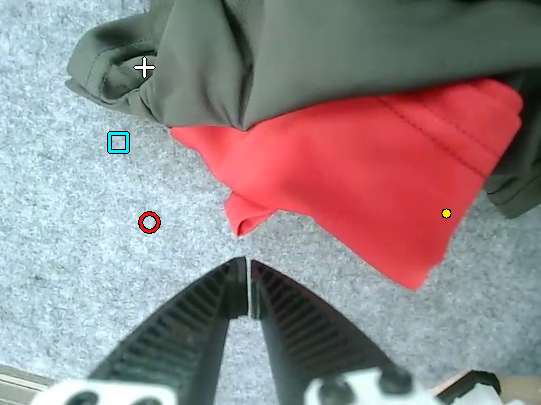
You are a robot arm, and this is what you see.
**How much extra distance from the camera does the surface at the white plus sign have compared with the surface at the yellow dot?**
5.5 cm

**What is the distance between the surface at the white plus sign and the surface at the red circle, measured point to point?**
9.0 cm

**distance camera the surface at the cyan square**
21.4 cm

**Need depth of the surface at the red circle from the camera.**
22.6 cm

